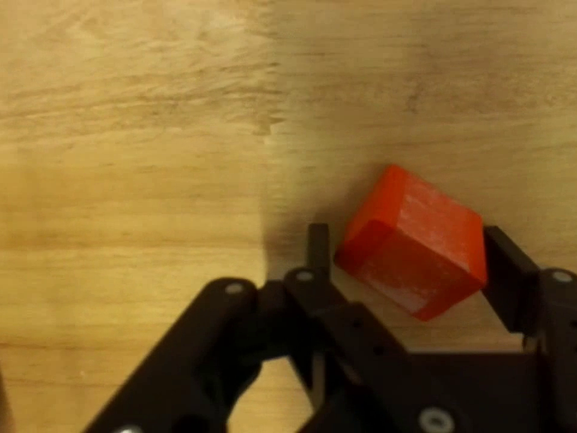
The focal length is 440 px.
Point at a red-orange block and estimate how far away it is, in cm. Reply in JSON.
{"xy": [421, 240], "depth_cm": 13.6}
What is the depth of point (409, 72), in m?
0.153
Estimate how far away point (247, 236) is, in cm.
17.4
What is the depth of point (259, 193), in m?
0.169
